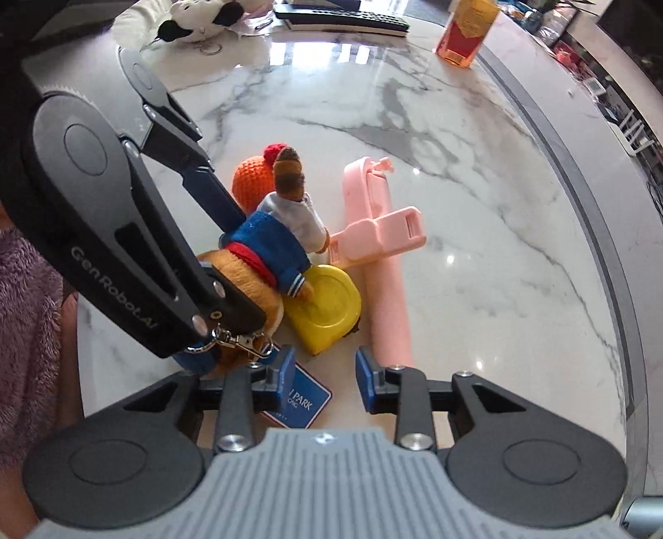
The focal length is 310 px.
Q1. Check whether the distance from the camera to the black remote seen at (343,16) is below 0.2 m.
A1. No.

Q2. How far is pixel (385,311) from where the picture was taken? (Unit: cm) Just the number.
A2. 20.7

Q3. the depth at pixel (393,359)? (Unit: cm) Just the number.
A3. 19.6

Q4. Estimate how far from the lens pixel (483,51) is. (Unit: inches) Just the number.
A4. 53.5

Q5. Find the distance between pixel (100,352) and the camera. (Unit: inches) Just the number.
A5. 7.0

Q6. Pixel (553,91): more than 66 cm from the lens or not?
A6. Yes.

